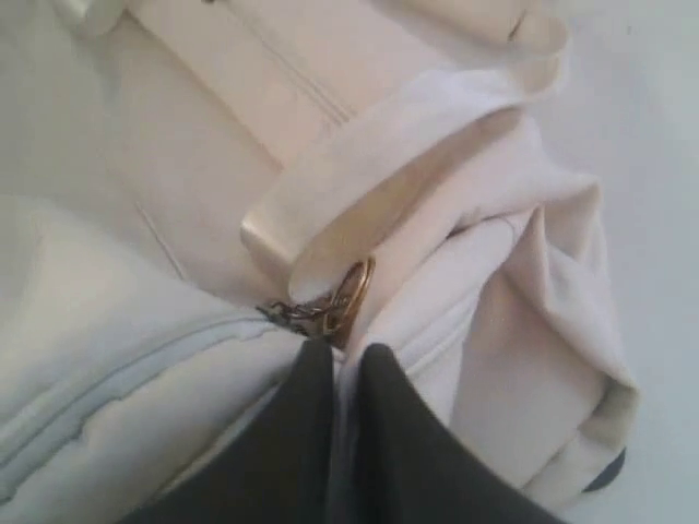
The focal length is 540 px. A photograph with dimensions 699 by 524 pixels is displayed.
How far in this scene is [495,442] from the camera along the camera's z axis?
194mm

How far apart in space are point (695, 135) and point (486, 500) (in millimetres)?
225

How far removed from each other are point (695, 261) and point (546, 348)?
2.86 inches

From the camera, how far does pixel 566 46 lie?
26.3 cm

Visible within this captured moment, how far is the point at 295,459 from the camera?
73mm

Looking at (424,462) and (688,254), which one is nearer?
(424,462)

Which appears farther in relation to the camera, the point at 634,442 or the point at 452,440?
the point at 634,442

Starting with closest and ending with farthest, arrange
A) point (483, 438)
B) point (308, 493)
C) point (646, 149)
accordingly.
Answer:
point (308, 493) → point (483, 438) → point (646, 149)

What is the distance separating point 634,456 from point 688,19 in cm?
19.3

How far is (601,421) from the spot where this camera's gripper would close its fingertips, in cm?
12.9

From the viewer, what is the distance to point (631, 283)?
0.23 metres

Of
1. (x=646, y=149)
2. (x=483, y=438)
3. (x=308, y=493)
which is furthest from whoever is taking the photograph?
(x=646, y=149)

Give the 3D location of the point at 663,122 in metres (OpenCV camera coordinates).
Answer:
(0.139, -0.051, 0.239)

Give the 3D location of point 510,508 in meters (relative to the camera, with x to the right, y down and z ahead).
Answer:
(0.019, 0.031, 0.063)

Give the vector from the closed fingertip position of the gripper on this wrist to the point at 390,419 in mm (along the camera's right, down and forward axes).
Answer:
(7, -4, -35)

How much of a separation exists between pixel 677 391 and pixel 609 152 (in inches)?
4.15

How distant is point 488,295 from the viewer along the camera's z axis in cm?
20.5

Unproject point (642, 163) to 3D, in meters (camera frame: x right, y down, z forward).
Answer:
(0.129, -0.033, 0.238)

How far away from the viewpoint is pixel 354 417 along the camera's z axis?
99mm

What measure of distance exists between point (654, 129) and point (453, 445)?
0.707 ft

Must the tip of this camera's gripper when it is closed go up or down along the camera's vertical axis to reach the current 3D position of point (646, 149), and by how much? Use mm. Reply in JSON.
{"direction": "up", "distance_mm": 72}

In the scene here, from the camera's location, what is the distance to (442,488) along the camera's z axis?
0.220 feet

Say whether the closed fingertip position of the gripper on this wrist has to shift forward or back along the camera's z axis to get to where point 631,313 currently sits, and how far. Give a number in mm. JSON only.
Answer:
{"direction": "forward", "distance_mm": 103}

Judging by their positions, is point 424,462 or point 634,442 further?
point 634,442

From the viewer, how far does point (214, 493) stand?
2.48 inches

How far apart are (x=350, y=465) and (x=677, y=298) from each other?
17.6cm

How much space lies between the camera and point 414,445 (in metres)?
0.08
